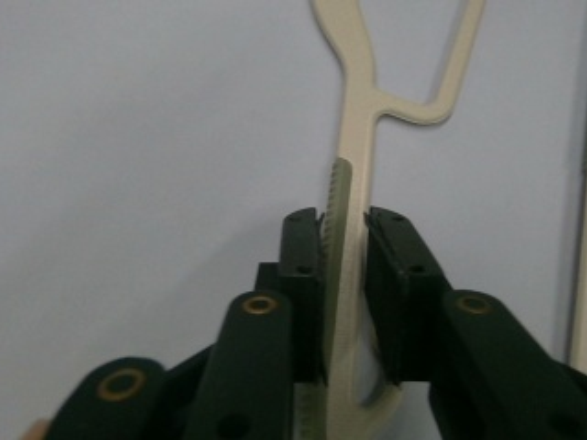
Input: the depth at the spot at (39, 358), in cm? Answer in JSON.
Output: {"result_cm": 9.9}
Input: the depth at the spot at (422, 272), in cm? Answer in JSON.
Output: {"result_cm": 7.3}
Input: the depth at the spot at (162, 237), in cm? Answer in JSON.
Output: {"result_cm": 11.2}
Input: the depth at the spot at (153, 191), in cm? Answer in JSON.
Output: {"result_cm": 11.7}
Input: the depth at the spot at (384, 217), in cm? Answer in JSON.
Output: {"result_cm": 9.2}
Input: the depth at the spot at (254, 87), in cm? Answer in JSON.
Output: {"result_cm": 13.2}
